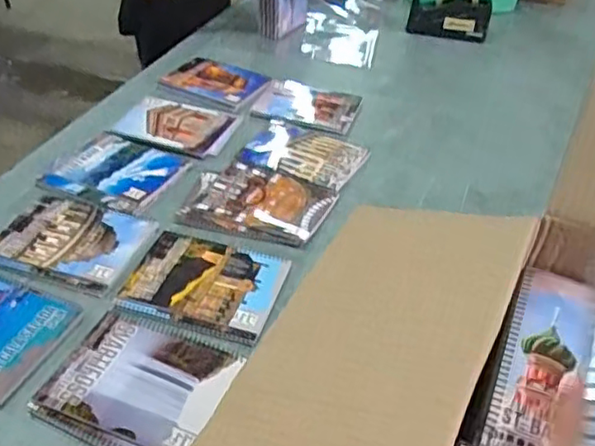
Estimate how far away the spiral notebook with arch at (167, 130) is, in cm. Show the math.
Edges: (110, 130), (241, 119)
Real size ≈ 25.1 cm
Apparent size = √((241 - 110)² + (130 - 119)²) = 131 px
Focal length ≈ 630 px
Distance from the camera = focal length × real size / apparent size = 630 × 25.1 / 131 = 120.7 cm
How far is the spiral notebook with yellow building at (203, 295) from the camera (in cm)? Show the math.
Edges: (138, 264), (274, 304)
Real size ≈ 19.3 cm
Apparent size = √((274 - 138)² + (304 - 264)²) = 142 px
Distance from the camera = focal length × real size / apparent size = 630 × 19.3 / 142 = 85.6 cm
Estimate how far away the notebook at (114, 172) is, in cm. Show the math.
Edges: (38, 183), (191, 164)
Real size ≈ 26.1 cm
Apparent size = √((191 - 38)² + (183 - 164)²) = 154 px
Distance from the camera = focal length × real size / apparent size = 630 × 26.1 / 154 = 106.8 cm
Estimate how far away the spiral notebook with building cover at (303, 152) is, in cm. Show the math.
Edges: (252, 138), (357, 171)
Real size ≈ 19.9 cm
Apparent size = √((357 - 252)² + (171 - 138)²) = 110 px
Distance from the camera = focal length × real size / apparent size = 630 × 19.9 / 110 = 114.0 cm
